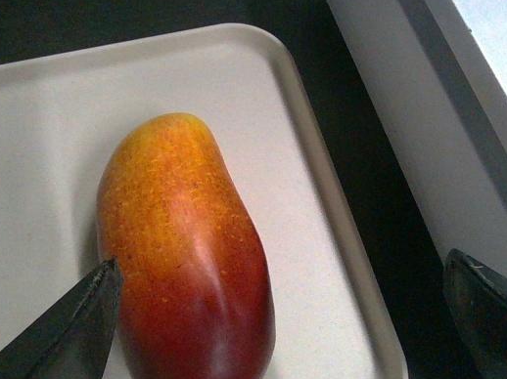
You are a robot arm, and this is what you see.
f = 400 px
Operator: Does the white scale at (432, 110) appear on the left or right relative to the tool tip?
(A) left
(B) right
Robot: B
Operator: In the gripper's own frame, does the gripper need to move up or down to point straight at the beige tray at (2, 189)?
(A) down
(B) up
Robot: A
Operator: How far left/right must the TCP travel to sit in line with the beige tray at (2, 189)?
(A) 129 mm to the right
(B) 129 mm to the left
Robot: B
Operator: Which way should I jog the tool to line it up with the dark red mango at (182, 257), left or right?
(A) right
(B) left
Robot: B
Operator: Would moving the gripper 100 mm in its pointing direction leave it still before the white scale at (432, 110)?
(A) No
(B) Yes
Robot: A
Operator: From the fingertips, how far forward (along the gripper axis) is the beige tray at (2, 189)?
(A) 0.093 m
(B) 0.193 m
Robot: A
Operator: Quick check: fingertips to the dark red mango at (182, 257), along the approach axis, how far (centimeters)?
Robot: 2.3 cm
